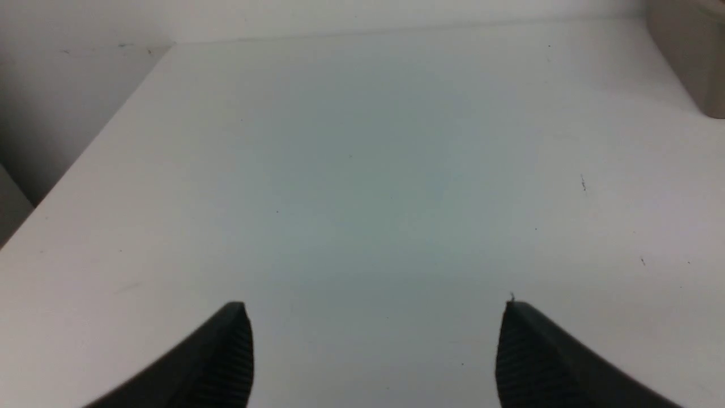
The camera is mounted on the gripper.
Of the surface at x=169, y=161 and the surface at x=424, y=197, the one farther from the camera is the surface at x=169, y=161.
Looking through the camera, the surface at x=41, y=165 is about 0.72 m away.
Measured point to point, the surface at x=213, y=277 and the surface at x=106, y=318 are 0.06 m apart.
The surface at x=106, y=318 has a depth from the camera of 0.30 m.
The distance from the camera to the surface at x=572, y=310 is 0.27 m.
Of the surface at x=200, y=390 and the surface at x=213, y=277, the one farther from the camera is the surface at x=213, y=277.
